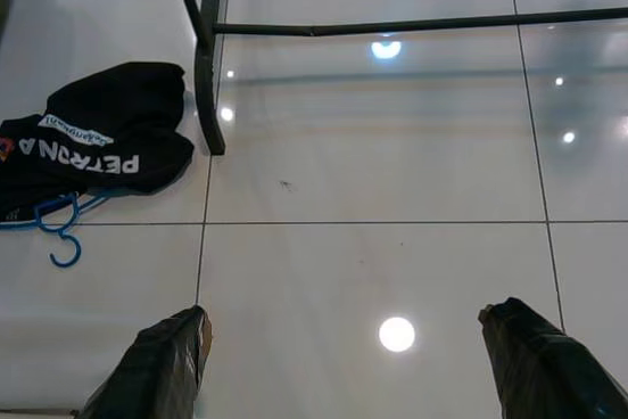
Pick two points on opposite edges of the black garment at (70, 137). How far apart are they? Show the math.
Actual span ≈ 19.3 cm
Endpoints: (60, 89), (83, 193)
Span in pixels = √((83 - 60)² + (193 - 89)²) = 107 px
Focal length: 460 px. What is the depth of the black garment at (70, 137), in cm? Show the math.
Distance from the camera = focal length · actual span / span in pixels = 460 · 19.3 / 107 = 83.0 cm
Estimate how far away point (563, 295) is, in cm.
69.3
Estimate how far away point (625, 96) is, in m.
0.787
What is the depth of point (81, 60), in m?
0.865
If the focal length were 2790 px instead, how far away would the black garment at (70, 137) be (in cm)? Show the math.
Distance from the camera = focal length · actual span / span in pixels = 2790 · 19.3 / 107 = 503.2 cm
